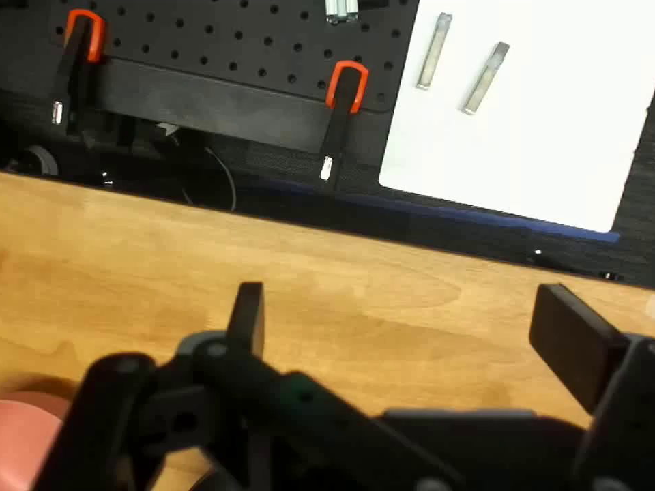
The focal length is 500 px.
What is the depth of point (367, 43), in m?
0.419
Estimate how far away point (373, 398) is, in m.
0.481
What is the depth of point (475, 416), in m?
0.097
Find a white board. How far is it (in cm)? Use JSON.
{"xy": [520, 136], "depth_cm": 43.3}
